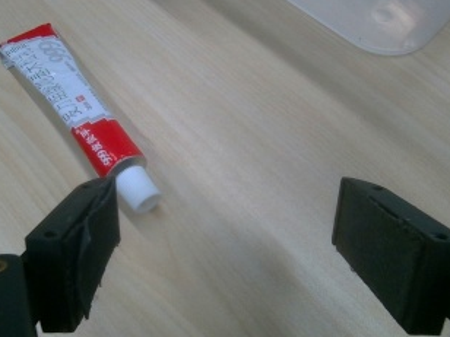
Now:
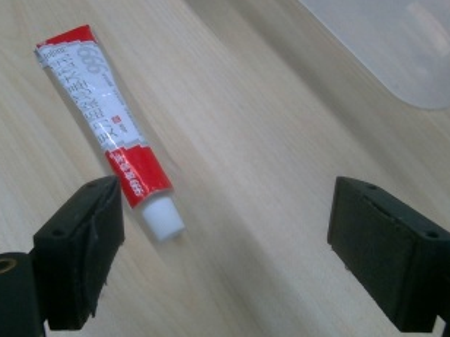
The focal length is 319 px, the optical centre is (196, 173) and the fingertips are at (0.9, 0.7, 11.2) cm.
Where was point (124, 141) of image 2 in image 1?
[89, 116]
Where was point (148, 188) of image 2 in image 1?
[116, 157]
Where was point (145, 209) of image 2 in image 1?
[115, 178]
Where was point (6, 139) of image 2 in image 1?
out of view
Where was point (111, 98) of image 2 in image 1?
[75, 81]
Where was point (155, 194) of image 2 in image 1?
[124, 162]
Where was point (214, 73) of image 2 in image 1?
[179, 53]
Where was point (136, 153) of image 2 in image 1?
[102, 126]
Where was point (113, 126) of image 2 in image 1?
[77, 104]
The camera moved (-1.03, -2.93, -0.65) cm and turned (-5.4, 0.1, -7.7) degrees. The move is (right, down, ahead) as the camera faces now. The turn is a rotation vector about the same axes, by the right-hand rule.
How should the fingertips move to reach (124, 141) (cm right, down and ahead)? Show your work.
In image 1: (89, 116)
Lens distortion: small
With the camera's turn undone = (89, 116) rotated by (5.4, -0.1, 7.7) degrees = (97, 70)
Parallax in y = 70 - 141 = -71 px
Pixels from centre = 70 - 173 = -103 px
Depth = (focal length * move down - pixels from centre * move ahead) / parallax = (319 * (-2.93) - (-103) * (-0.65)) / (-71) = (-934.67 - 66.95) / (-71) = -1001.62 / (-71) = 14.1 cm
Right of the camera = (x - centre x) * depth / focal length = (124 - 196) * 14.1 / 319 = -3.2 cm
Down from the camera = (y - centre y) * depth / focal length = (141 - 173) * 14.1 / 319 = -1.4 cm
Offset = (right, down, depth) - fingertips = (-3.2, -1.4, 14.1) - (0.9, 0.7, 11.2) = (-4.1, -2.1, 2.9) cm
Would closing now pinch that exact spot? no
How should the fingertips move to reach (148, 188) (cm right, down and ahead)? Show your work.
In image 1: (116, 157)
Lens distortion: small
With the camera's turn undone = (116, 157) rotated by (5.4, -0.1, 7.7) degrees = (119, 116)
Parallax in y = 116 - 188 = -72 px
Pixels from centre = 116 - 173 = -57 px
Depth = (focal length * move down - pixels from centre * move ahead) / parallax = (319 * (-2.93) - (-57) * (-0.65)) / (-72) = (-934.67 - 37.05) / (-72) = -971.72 / (-72) = 13.5 cm
Right of the camera = (x - centre x) * depth / focal length = (148 - 196) * 13.5 / 319 = -2.0 cm
Down from the camera = (y - centre y) * depth / focal length = (188 - 173) * 13.5 / 319 = 0.6 cm
Offset = (right, down, depth) - fingertips = (-2.0, 0.6, 13.5) - (0.9, 0.7, 11.2) = (-2.9, -0.1, 2.3) cm
Would closing now pinch that exact spot? no
